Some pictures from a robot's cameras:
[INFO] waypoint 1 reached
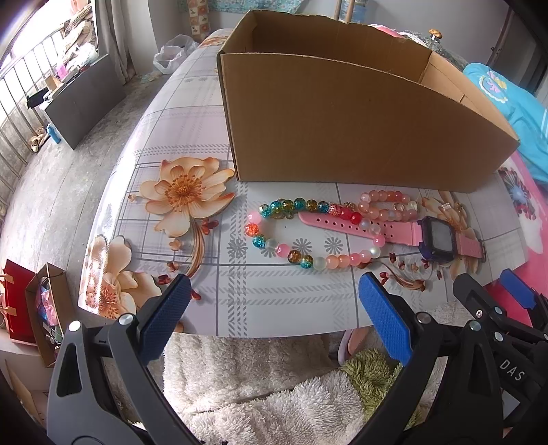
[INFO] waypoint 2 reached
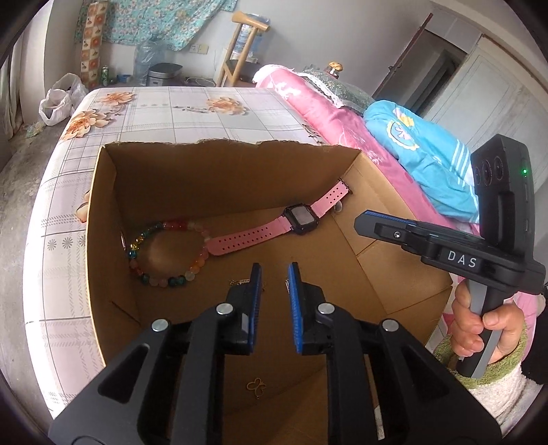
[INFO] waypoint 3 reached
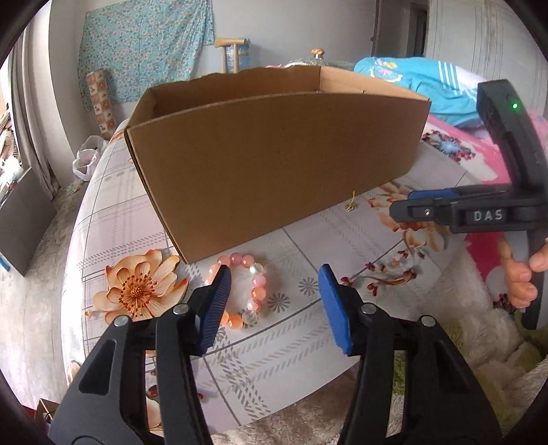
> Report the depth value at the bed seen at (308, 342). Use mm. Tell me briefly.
About 116mm.
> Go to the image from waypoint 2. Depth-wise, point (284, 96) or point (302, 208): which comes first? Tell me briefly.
The nearer one is point (302, 208).
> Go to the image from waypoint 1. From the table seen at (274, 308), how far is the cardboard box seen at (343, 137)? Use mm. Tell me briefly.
About 127mm, straight-line.
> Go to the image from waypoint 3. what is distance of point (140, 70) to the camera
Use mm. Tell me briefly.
1280mm, roughly.
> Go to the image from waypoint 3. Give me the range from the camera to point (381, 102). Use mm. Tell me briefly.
Roughly 136mm.
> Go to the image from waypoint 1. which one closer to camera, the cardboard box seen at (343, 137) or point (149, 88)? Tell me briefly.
The cardboard box seen at (343, 137) is closer.
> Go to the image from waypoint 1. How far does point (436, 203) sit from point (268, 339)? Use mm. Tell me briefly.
About 223mm apart.
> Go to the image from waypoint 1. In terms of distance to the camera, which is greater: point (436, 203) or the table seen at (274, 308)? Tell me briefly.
Point (436, 203) sits farther back.
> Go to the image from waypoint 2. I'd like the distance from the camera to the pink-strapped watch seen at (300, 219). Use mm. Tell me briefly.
277mm, roughly.
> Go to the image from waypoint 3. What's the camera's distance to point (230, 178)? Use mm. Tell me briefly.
Estimated at 123mm.
